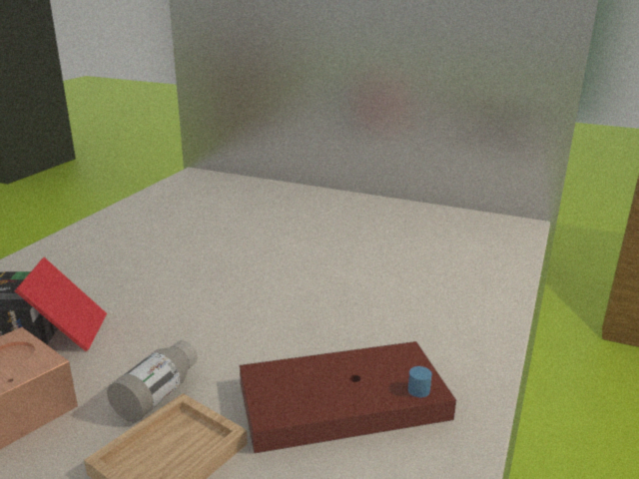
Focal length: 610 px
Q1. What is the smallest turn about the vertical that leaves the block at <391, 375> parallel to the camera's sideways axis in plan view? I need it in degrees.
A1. 14 deg

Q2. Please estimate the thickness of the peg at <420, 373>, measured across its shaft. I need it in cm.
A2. 2 centimetres

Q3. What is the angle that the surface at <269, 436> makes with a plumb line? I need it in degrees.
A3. 0 deg

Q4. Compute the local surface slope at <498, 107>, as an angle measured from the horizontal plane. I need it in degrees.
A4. 90 deg

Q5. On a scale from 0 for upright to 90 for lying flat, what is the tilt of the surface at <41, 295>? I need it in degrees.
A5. 38 deg

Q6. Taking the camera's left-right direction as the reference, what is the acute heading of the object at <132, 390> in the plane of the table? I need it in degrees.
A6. 63 deg

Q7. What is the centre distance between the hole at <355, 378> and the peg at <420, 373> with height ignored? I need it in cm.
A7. 6 centimetres

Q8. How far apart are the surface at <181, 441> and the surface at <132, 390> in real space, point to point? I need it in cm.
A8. 7 centimetres

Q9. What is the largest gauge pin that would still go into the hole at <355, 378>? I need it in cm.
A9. 1 centimetre

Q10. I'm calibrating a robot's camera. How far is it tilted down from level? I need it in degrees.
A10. 25 deg

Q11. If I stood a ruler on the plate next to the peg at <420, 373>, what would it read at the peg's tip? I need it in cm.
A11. 2 centimetres

